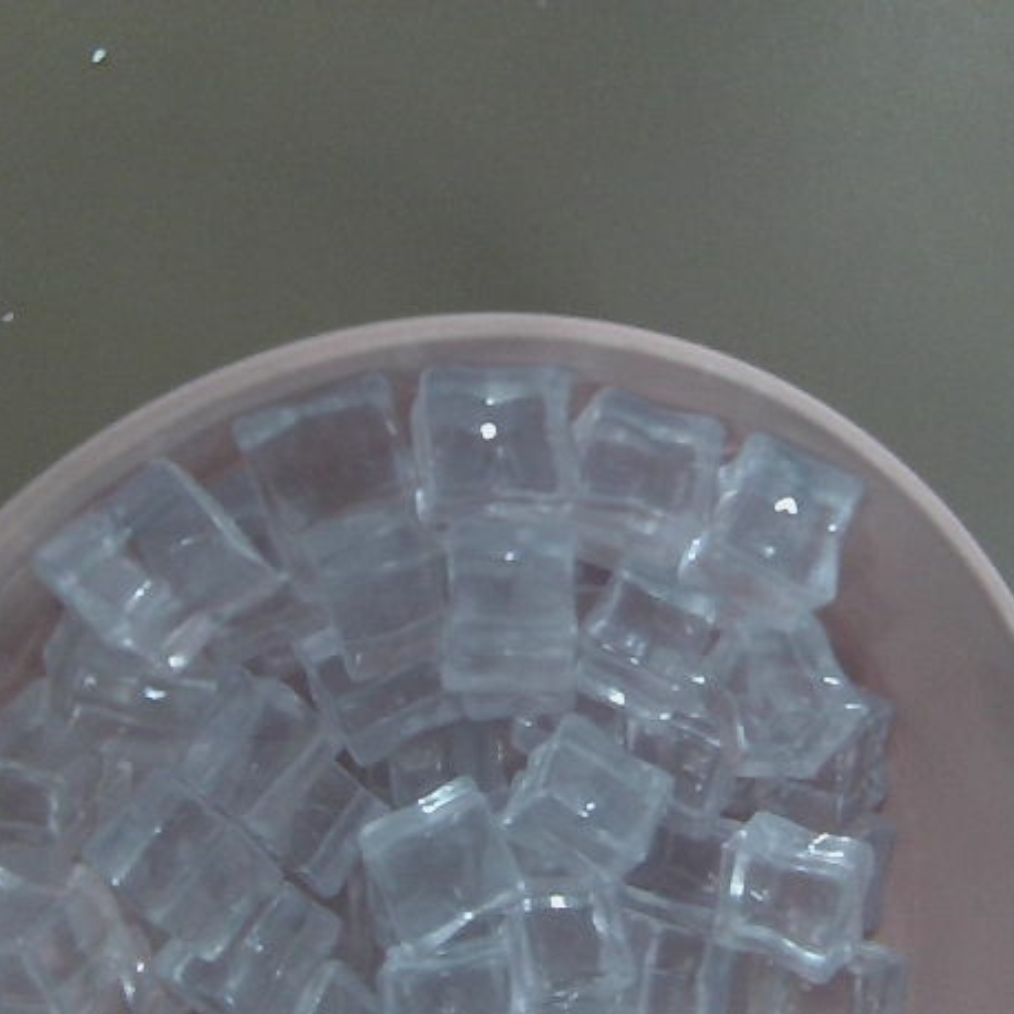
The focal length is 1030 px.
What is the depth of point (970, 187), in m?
0.280
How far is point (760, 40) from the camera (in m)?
0.263
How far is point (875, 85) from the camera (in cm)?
27.2
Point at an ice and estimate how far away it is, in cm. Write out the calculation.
Location: (647, 459)
Endpoints: (628, 553), (655, 403)
Size in the image = √((655 − 628)² + (553 − 403)²) = 152 px
Real size ≈ 2.6 cm
Distance = focal length × real size ÷ size in the image = 1030 × 2.6 ÷ 152 = 17.6 cm
